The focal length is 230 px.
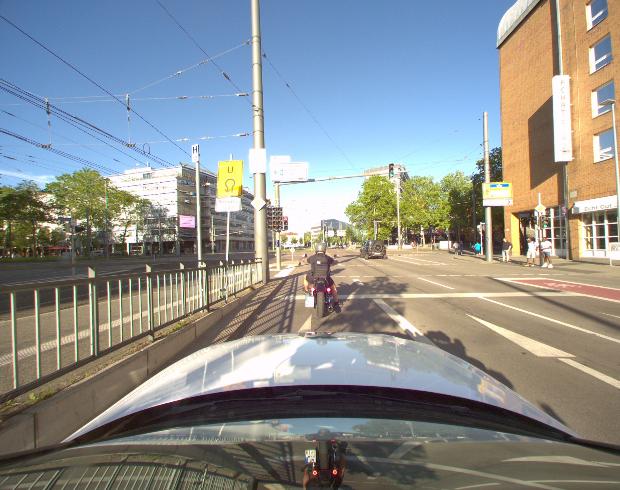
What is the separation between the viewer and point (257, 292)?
6910mm

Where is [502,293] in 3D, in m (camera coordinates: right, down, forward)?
(5.64, 1.48, 6.96)

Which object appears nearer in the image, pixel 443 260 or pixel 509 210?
pixel 443 260

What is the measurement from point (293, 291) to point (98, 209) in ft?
201

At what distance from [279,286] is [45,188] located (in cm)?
6786

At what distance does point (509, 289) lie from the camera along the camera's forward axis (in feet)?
24.7

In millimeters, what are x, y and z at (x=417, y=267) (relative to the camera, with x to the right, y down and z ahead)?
(6632, 1514, 14867)

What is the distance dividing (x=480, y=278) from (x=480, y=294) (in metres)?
3.96

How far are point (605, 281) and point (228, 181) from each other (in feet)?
44.9

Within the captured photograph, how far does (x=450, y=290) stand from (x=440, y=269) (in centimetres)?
677

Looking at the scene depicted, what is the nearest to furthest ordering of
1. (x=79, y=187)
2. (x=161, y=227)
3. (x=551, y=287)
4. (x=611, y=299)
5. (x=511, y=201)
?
(x=611, y=299) < (x=551, y=287) < (x=511, y=201) < (x=79, y=187) < (x=161, y=227)

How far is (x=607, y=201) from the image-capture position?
13.6m

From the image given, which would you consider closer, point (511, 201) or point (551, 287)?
point (551, 287)

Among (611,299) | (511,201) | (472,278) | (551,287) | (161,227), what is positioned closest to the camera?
(611,299)

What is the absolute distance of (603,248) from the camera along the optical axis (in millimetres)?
14309

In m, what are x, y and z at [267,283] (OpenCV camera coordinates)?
(-1.76, 1.47, 8.73)

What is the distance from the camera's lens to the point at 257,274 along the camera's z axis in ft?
25.0

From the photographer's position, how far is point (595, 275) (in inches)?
415

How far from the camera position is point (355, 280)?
9852 mm

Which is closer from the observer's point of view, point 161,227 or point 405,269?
point 405,269

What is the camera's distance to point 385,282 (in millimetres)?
9364

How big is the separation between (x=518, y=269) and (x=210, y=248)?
77.3 m

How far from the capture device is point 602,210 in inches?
563
